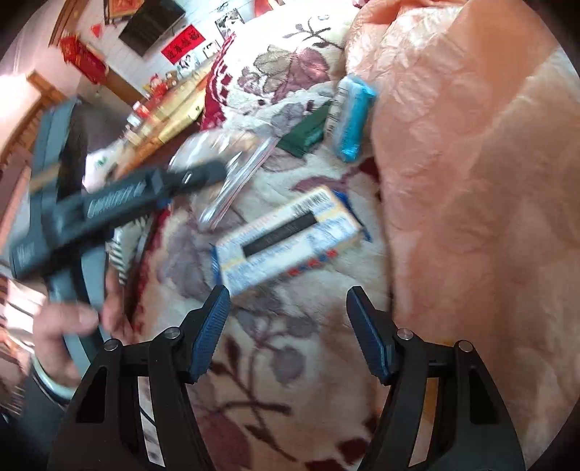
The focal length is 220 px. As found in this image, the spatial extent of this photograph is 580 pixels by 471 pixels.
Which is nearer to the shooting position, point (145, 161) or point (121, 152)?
point (145, 161)

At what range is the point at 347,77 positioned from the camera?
158 mm

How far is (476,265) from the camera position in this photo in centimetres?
7.6

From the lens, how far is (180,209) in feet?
0.955

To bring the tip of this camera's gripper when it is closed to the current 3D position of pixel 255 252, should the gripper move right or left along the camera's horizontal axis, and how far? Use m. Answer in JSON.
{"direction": "left", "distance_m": 0.024}

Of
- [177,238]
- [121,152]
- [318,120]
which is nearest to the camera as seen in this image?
[318,120]

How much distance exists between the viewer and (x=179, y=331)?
0.245 ft

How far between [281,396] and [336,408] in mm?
40

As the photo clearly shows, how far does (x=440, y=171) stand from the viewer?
0.104 m

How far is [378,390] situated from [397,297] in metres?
0.061

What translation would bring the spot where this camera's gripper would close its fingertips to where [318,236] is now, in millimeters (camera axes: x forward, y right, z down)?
(21, 20, -37)

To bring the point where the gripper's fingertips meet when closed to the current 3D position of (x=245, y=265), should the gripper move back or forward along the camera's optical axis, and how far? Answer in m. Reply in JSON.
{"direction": "forward", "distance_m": 0.026}

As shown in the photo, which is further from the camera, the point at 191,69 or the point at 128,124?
the point at 191,69

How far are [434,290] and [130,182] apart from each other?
17.5 centimetres

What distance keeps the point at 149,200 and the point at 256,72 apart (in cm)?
35.4

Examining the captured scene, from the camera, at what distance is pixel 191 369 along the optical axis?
61 mm

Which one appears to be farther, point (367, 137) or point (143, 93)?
point (143, 93)

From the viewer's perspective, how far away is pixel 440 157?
101mm

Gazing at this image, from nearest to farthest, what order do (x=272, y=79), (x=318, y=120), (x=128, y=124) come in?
(x=318, y=120), (x=272, y=79), (x=128, y=124)

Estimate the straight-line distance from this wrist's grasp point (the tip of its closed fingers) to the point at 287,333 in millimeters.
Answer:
40

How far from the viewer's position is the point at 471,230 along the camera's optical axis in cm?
7.8

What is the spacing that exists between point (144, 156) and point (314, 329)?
782 mm

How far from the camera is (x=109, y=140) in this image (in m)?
1.942

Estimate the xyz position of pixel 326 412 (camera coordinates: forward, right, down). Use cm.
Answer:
(11.5, 2.6, 11.9)

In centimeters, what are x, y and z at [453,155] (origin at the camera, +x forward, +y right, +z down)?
(9.3, 9.2, -4.5)

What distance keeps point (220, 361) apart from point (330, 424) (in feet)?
0.337

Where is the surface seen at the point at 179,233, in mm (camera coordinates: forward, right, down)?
(262, -137, -5)
